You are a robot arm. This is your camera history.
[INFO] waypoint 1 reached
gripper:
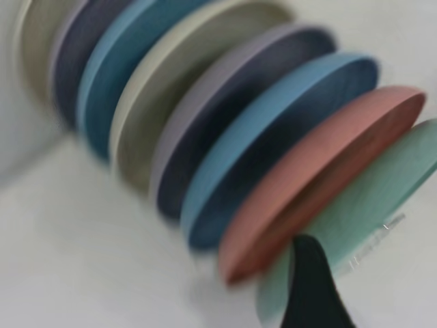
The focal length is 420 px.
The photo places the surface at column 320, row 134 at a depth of 23.4 centimeters.
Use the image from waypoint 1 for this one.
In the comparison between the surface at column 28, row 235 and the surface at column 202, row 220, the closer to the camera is the surface at column 202, row 220.
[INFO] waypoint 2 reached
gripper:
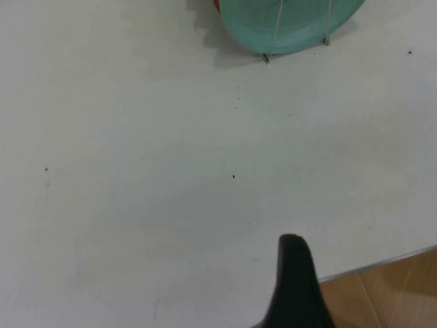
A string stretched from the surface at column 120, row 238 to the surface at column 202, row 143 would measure 14.1 centimeters.
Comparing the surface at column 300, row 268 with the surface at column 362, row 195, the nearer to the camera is the surface at column 300, row 268.
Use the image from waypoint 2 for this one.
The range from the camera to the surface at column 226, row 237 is 43.4 centimeters.
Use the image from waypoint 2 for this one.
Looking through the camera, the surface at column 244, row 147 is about 48.4 centimeters away.
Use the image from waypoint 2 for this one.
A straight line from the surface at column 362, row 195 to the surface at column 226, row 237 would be 15.3 centimeters long.
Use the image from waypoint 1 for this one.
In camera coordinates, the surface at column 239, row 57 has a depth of 25.2 centimeters.
